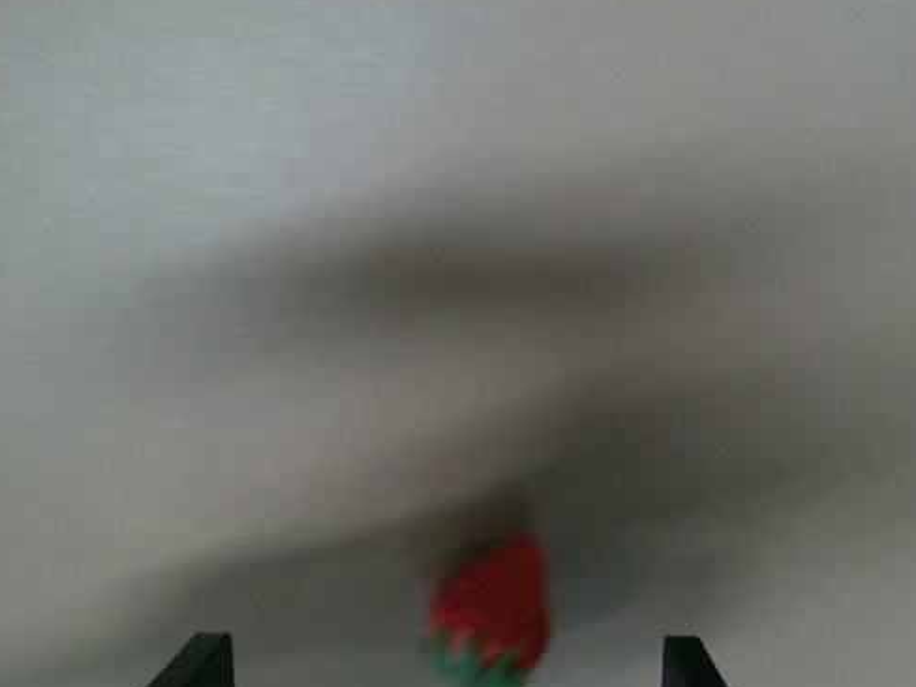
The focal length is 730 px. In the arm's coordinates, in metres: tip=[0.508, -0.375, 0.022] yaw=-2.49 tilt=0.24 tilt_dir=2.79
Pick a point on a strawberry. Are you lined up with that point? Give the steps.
Strawberry: at (487, 616)
Going straight down, the gripper lands at: (449, 645)
Gap right in the image ≈ 0.008 m
Gap up in the image ≈ 0.008 m
Image right, in the arm's axes = (cos(yaw), sin(yaw)) = (cos(-2.49), sin(-2.49)) = (-0.795, -0.606)
Image up, in the arm's axes = (-sin(yaw), cos(yaw)) = (0.606, -0.795)
Move = gap right × image right + gap up × image up = 0.008 × (-0.795, -0.606) + 0.008 × (0.606, -0.795) = (-0.002, -0.011) m
Target = tip + move = (0.508, -0.375) + (-0.002, -0.011) = (0.506, -0.386) m
Distance to move = √((-0.002)² + (-0.011)²) = 0.011 m
Lined up (within 0.02 m)? 0.011 < 0.02, so yes
